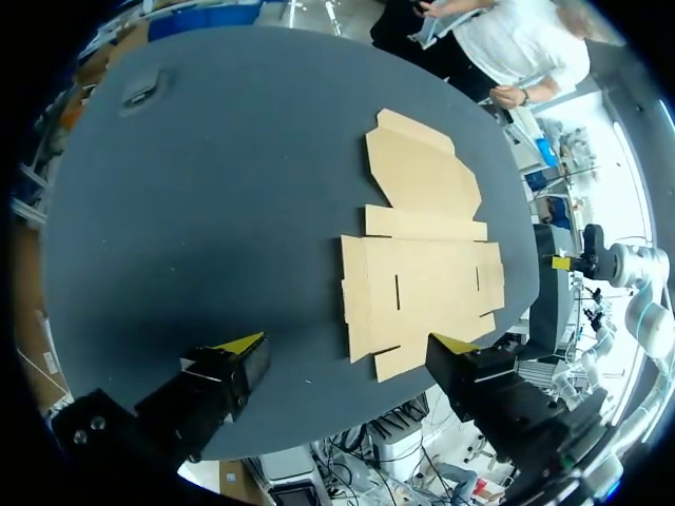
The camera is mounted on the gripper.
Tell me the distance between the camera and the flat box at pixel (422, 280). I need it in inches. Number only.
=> 12
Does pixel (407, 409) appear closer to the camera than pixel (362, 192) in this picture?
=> No.
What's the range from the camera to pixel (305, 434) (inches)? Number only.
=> 8
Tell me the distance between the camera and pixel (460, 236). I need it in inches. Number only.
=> 14
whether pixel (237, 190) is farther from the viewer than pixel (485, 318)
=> No.
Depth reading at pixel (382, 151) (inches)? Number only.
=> 11
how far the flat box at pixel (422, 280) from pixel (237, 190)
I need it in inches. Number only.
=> 10
